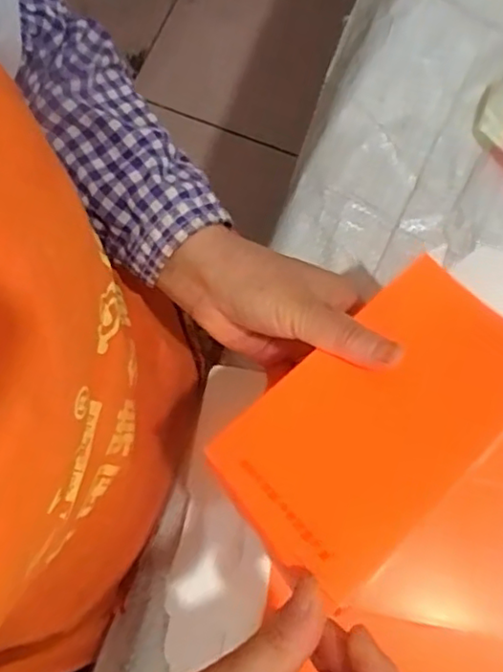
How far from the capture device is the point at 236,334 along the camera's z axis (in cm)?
36.7

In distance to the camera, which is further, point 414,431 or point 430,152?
point 430,152

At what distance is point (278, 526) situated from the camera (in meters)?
0.296

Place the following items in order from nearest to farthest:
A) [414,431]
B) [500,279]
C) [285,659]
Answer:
[285,659], [414,431], [500,279]

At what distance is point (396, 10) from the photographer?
0.495m

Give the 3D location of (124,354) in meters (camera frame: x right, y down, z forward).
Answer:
(-0.073, 0.009, 0.360)

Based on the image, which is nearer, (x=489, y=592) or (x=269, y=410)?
(x=269, y=410)

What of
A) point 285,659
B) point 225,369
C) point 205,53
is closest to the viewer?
point 285,659

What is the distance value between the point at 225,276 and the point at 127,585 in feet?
0.804

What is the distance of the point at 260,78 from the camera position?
4.559 ft

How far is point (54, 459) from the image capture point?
0.923 ft

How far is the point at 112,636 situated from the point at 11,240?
31.7cm

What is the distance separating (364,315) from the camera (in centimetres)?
34.0

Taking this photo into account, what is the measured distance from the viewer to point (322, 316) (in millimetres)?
328

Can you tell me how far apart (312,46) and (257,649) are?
1.308 m

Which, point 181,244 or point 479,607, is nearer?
point 181,244

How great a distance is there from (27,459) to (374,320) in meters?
0.185

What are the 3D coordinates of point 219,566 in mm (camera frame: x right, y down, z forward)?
(-21, 146, 429)

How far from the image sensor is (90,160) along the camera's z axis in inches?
13.99

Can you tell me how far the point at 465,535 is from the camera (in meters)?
0.425

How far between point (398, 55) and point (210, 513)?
0.385 m

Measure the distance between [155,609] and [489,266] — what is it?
0.316m

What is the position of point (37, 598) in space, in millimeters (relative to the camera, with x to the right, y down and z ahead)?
(-122, 146, 377)
